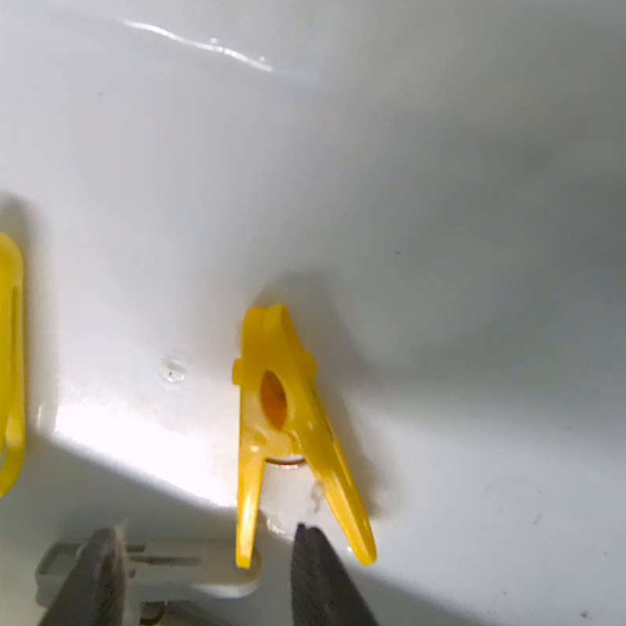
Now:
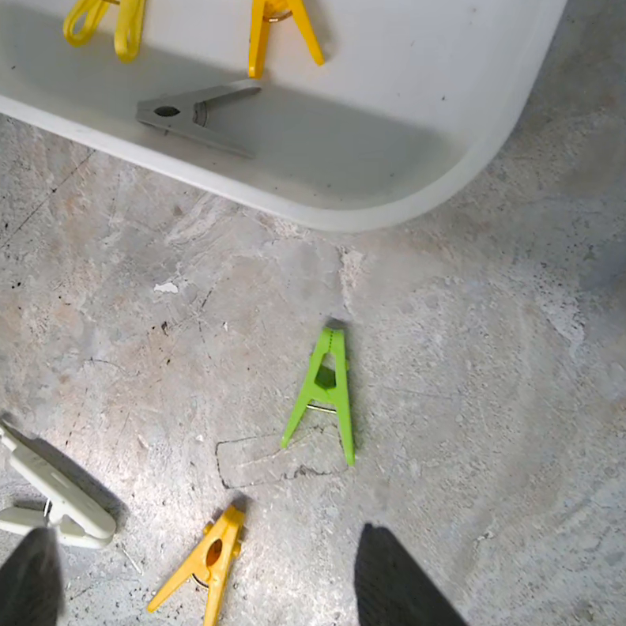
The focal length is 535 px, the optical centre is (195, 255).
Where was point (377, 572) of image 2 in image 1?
on the gripper
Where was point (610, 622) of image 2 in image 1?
out of view
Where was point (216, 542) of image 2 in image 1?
out of view
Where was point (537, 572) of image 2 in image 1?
out of view
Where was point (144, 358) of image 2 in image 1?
out of view
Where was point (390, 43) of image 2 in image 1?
[497, 511]
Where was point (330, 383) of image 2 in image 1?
out of view
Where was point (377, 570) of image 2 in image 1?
on the gripper
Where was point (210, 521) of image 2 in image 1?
out of view
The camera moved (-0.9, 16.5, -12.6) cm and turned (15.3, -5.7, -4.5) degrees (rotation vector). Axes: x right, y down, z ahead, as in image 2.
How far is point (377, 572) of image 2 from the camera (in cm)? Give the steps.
In image 1: it moves with the camera, so can't triangulate
Depth by eye ≈ 8.4 cm
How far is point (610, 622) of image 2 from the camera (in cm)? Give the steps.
In image 1: out of view, so can't triangulate
Depth by eye ≈ 18.9 cm
